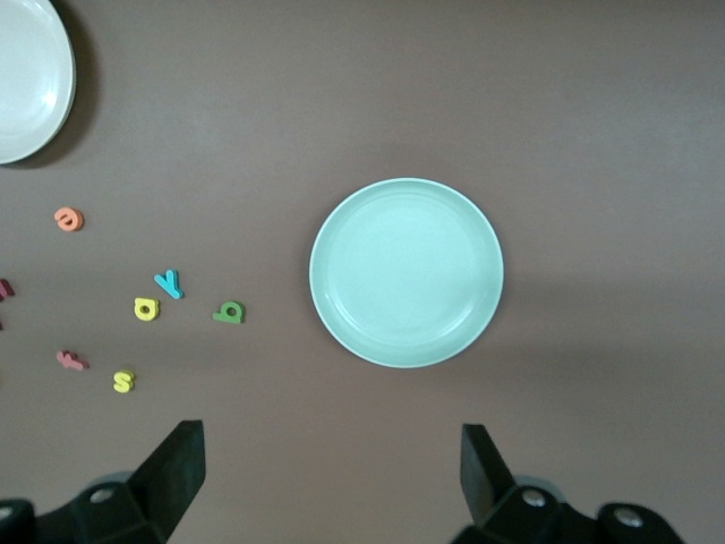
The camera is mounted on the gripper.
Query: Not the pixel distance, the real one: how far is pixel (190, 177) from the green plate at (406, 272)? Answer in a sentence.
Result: A string stretched from pixel (190, 177) to the green plate at (406, 272) would measure 25.5 centimeters.
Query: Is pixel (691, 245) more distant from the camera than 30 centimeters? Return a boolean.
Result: true
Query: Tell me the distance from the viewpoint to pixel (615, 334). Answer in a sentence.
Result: The camera sees pixel (615, 334) at a depth of 47.5 centimeters.
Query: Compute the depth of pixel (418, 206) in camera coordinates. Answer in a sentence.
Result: The estimated depth of pixel (418, 206) from the camera is 45.7 centimeters.
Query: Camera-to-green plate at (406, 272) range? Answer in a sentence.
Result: Seen from the camera, the green plate at (406, 272) lies at a depth of 47.2 centimeters.
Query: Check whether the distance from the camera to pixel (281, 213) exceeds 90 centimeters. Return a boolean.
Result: false
